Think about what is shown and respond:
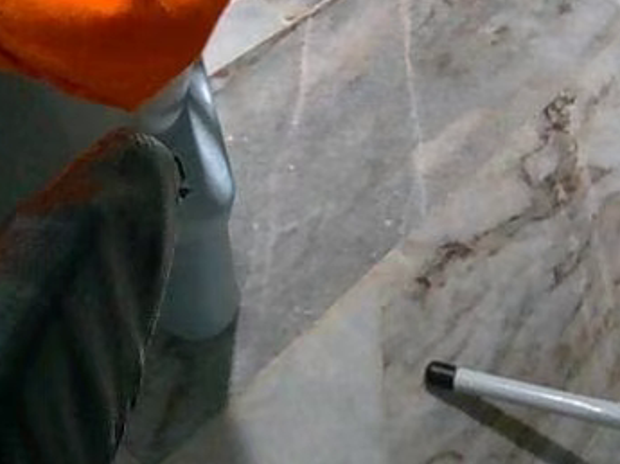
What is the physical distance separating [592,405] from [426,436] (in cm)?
17.0

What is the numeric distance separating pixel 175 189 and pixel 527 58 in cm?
95.4

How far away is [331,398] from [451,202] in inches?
10.76

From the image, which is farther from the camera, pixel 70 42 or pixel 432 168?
pixel 432 168

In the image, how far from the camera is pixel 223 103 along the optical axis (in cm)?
85.7

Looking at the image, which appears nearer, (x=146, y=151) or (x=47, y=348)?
(x=47, y=348)

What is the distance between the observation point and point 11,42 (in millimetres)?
184

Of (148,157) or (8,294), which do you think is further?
(148,157)

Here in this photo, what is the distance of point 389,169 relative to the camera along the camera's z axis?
0.87m

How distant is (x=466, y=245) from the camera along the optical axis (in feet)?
2.80

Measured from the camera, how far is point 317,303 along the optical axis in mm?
797

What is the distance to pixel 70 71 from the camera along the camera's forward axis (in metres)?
0.19

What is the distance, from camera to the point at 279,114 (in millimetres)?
866

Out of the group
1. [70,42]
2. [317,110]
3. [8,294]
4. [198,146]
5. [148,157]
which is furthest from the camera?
[317,110]

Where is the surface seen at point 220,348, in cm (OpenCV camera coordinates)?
(-9.0, 11.6, 76.3)

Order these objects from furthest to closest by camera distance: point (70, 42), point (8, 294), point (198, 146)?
point (198, 146), point (70, 42), point (8, 294)

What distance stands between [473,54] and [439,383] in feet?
1.45

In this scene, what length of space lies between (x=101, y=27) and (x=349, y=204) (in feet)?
2.18

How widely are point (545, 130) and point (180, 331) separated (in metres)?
0.53

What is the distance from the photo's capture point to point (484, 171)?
0.89 meters

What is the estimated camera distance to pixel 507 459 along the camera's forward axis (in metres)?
0.78

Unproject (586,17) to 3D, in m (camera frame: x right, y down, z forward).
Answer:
(0.408, -0.316, 1.022)

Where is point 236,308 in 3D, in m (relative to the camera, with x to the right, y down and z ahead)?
(-0.074, 0.077, 0.764)
